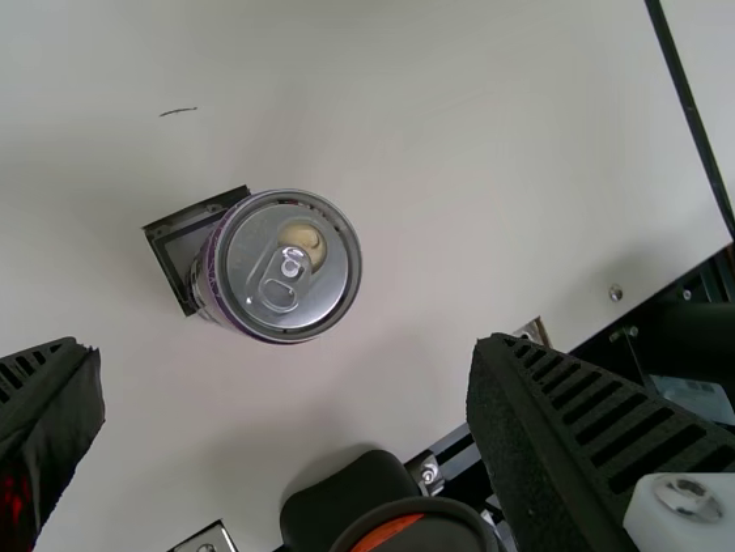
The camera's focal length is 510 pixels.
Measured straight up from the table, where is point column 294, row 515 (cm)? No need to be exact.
2 cm.
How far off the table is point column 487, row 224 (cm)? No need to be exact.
0 cm.
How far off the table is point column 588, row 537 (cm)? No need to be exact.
28 cm.
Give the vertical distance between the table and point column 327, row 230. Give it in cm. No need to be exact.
15 cm.
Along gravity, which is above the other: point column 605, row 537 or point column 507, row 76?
Point column 605, row 537.
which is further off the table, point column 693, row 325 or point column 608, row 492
Point column 608, row 492.
